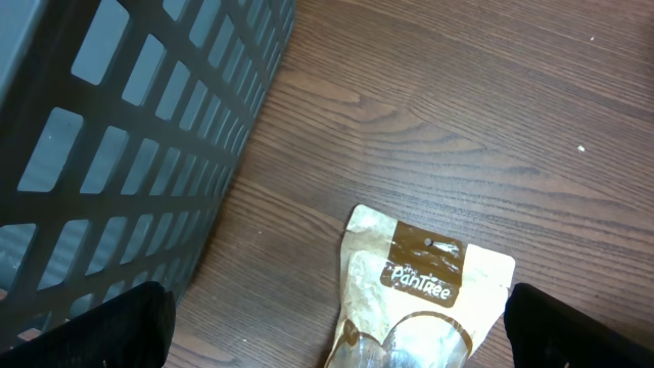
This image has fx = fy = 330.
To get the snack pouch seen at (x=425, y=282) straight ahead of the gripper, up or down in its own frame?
down

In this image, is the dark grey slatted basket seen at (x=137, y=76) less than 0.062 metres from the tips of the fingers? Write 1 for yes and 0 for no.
0

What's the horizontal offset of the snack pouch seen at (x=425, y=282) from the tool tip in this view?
8.8 centimetres to the right

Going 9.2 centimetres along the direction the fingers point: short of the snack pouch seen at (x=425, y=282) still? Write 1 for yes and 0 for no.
1

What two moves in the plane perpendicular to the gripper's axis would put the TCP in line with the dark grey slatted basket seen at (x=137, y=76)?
7.1 centimetres to the left, 5.5 centimetres up

